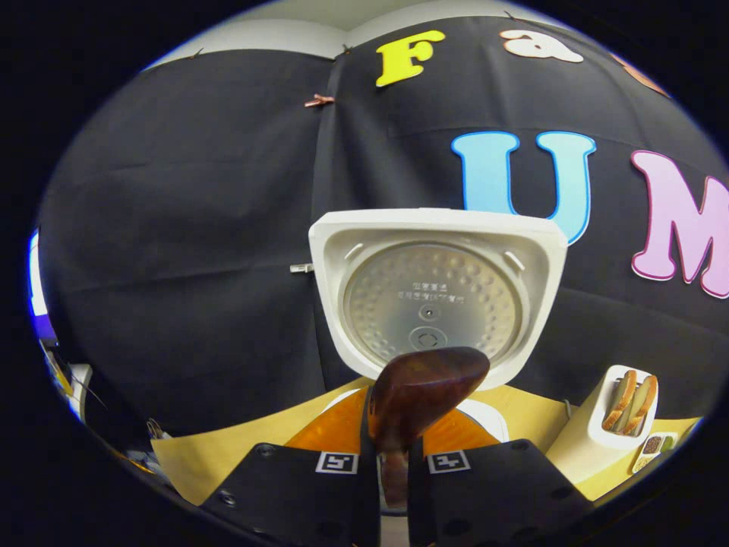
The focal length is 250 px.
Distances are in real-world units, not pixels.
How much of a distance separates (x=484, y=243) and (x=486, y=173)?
0.374 m

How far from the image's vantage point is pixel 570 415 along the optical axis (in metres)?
0.274

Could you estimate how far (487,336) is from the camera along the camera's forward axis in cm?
23.4

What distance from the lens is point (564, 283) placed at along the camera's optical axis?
1.227 ft

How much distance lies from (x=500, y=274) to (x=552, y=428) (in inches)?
16.38

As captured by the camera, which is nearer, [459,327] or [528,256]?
[528,256]

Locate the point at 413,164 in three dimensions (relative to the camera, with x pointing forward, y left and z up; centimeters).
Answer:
(56.2, -11.9, 32.0)

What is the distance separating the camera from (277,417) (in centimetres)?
40.1

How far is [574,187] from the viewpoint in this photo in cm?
33.8

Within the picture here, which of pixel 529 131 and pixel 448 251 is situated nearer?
pixel 448 251

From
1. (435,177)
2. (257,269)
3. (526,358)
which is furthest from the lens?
(257,269)

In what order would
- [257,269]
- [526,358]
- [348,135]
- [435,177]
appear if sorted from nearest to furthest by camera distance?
[526,358]
[435,177]
[348,135]
[257,269]

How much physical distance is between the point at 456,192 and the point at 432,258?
0.375 metres

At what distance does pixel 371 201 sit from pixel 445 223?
51.4 cm

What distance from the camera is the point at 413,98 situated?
1.601 feet

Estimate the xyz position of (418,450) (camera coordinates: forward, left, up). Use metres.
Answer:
(0.067, -0.018, -0.075)

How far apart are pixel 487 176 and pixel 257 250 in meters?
0.750

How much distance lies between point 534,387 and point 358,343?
49.4 cm

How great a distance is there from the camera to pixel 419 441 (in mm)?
74

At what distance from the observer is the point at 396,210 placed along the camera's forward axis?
22.3cm

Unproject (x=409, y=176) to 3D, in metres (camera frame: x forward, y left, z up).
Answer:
(0.577, -0.111, 0.285)

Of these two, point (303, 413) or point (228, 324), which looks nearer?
point (303, 413)

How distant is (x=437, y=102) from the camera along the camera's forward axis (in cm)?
44.5
